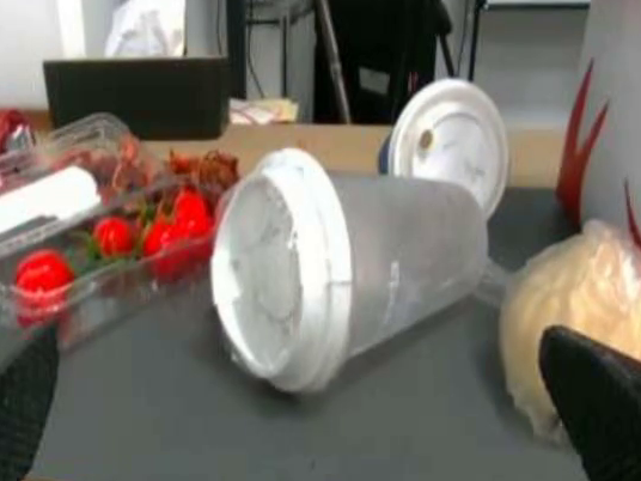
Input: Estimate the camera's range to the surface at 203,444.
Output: 258 mm
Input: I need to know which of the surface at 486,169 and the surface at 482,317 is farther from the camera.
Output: the surface at 486,169
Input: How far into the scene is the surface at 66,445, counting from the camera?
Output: 252 mm
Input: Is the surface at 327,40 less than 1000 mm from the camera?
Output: no
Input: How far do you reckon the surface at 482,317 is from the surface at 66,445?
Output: 247 mm
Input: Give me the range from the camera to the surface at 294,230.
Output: 254 mm
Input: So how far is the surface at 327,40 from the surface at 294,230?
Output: 2455 mm
